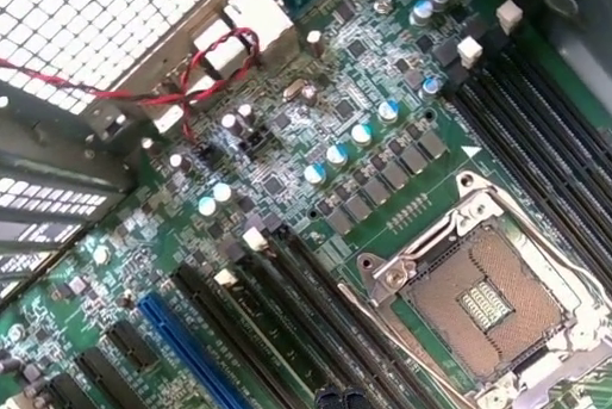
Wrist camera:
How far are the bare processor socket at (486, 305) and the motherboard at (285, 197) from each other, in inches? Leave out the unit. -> 4.0
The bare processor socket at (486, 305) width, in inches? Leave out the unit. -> 1.9
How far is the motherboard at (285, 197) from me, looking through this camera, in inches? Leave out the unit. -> 8.4
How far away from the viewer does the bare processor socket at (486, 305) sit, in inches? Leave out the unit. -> 8.1
